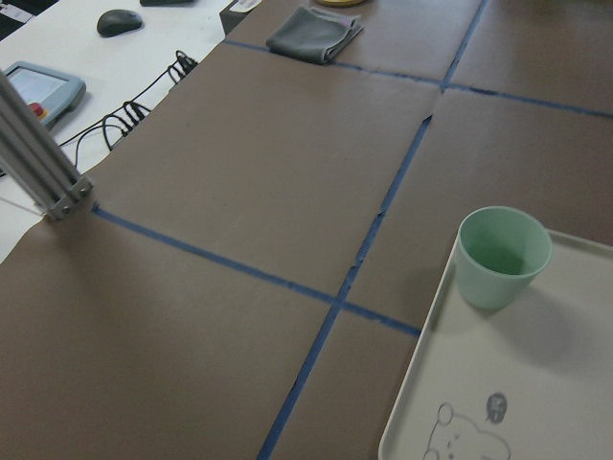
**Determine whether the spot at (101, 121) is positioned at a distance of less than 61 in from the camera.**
Yes.

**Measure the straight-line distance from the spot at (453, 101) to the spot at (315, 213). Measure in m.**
My estimate is 0.264 m.

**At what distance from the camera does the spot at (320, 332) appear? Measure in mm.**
440 mm or so.

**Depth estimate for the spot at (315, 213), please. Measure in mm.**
Its depth is about 529 mm.

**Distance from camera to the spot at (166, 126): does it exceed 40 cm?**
Yes.

